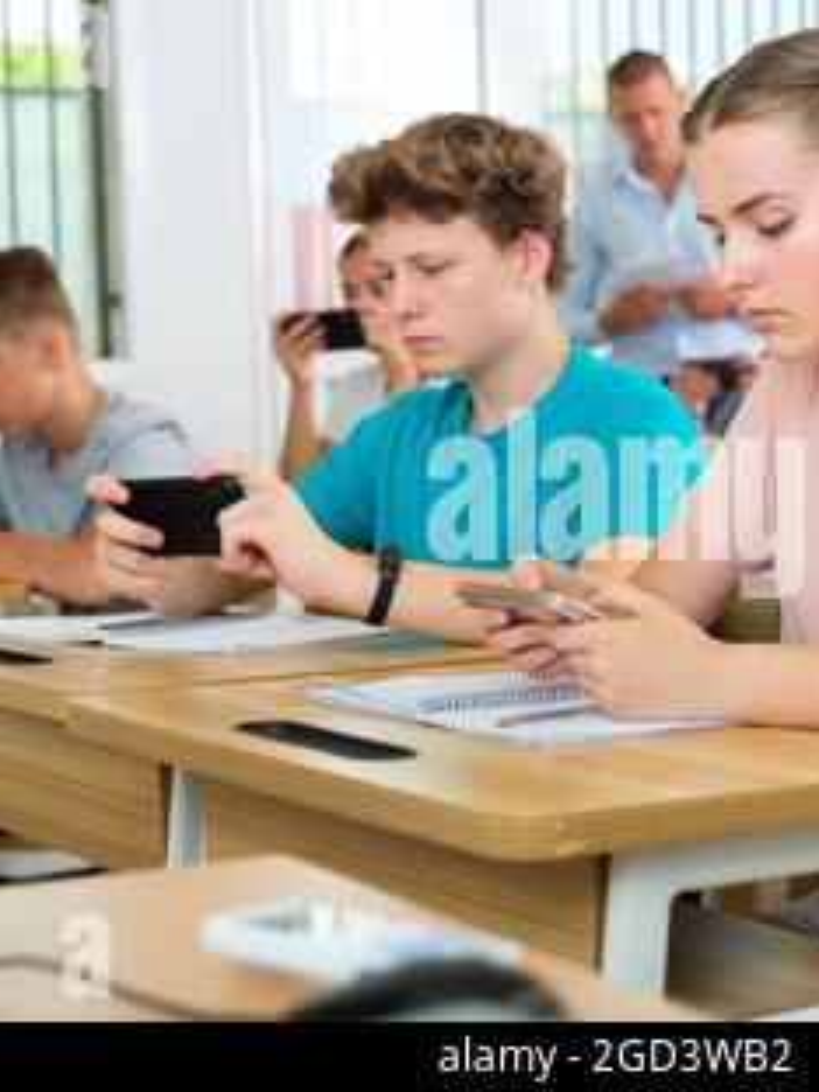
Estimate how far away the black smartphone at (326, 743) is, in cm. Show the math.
Edges: (243, 722), (404, 760)
Physical size across the line of sight ≈ 11.1 cm
Apparent size = √((404 − 243)² + (760 − 722)²) = 165 px
Focal length ≈ 2280 px
Distance = focal length × physical size / apparent size = 2280 × 11.1 / 165 = 153.4 cm
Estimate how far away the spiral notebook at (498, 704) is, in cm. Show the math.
Edges: (316, 691), (727, 723)
Physical size across the line of sight ≈ 30.0 cm
Apparent size = √((727 − 316)² + (723 − 691)²) = 412 px
Distance = focal length × physical size / apparent size = 2280 × 30.0 / 412 = 166.0 cm
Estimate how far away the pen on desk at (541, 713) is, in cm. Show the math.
Edges: (496, 724), (595, 705)
Physical size across the line of sight ≈ 7.1 cm
Apparent size = √((595 − 496)² + (724 − 705)²) = 101 px
Distance = focal length × physical size / apparent size = 2280 × 7.1 / 101 = 160.3 cm
